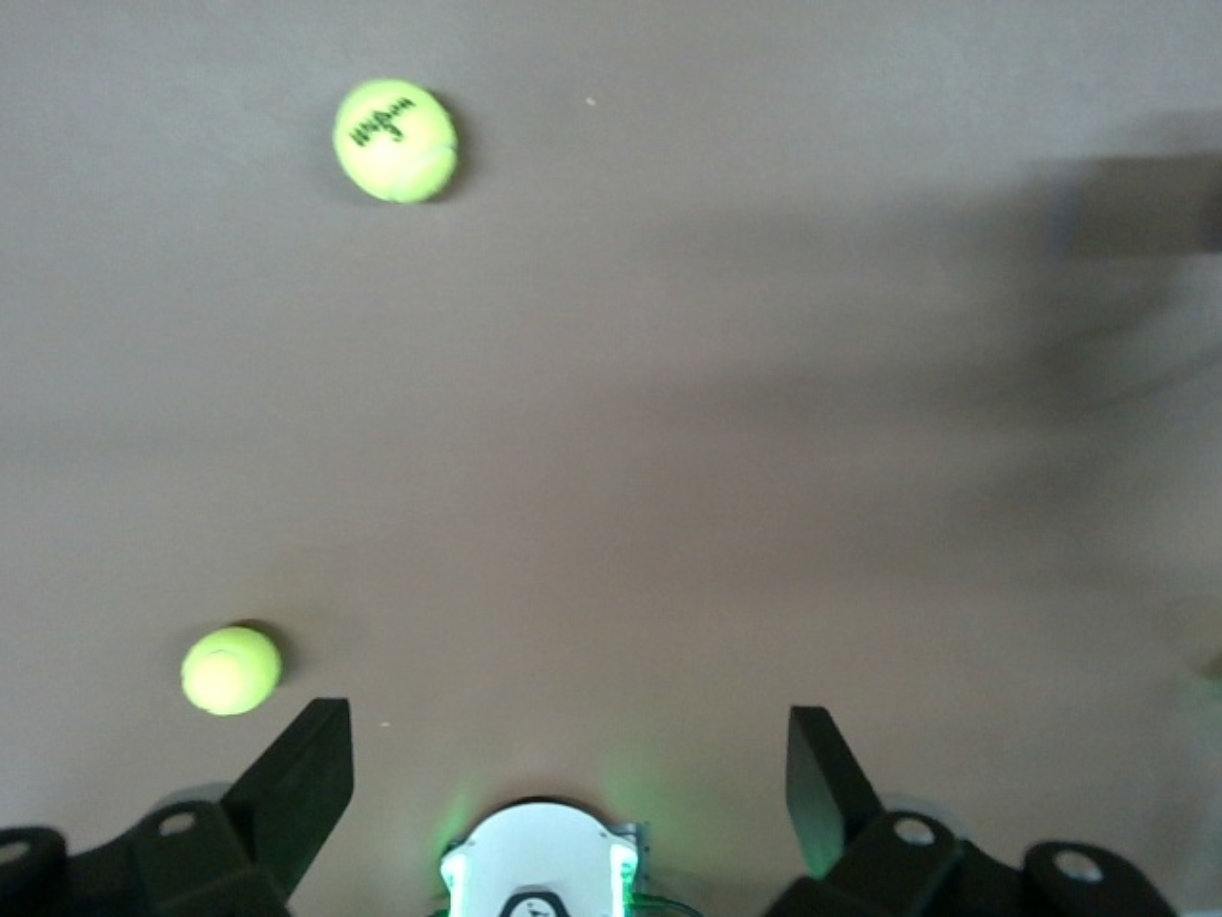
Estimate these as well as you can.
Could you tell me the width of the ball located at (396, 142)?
I'd estimate 7.1 cm.
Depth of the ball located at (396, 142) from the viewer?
Estimated at 42.1 cm.
